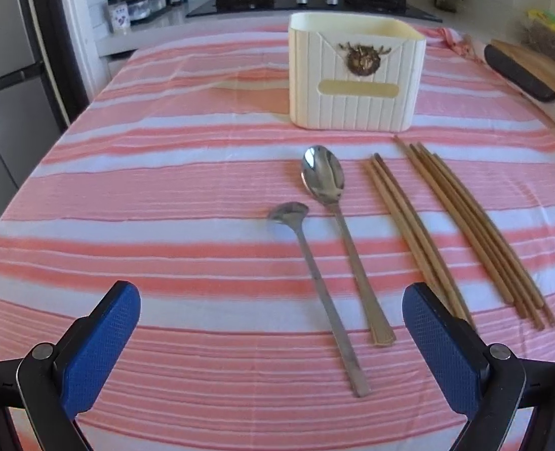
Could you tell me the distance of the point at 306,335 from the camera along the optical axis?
20.1 centimetres

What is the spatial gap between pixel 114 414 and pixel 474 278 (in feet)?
0.934

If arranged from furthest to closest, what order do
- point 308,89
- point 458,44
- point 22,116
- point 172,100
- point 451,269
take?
point 22,116 → point 458,44 → point 172,100 → point 308,89 → point 451,269

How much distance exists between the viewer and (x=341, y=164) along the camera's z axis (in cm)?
32.1

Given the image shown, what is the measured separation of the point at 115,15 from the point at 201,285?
84.6 cm

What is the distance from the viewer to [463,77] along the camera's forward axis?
19.65 inches

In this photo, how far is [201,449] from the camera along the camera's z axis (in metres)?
0.148

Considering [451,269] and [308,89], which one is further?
[308,89]

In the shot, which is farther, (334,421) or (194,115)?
(194,115)

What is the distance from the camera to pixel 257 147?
0.344 metres

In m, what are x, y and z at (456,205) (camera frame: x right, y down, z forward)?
(0.176, -0.016, 0.272)

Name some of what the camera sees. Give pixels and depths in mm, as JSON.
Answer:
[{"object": "large spoon", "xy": [324, 177], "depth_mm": 285}, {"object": "small spoon", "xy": [313, 281], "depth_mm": 230}, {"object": "cream utensil box", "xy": [355, 78], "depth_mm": 312}]

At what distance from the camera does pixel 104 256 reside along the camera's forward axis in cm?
24.5

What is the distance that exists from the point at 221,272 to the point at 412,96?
0.960 feet

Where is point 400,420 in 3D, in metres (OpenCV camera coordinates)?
(0.075, 0.121, 0.154)

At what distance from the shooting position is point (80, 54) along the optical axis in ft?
2.007

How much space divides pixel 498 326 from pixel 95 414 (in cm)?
29.3

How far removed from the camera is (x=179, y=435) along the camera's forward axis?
6.03 inches
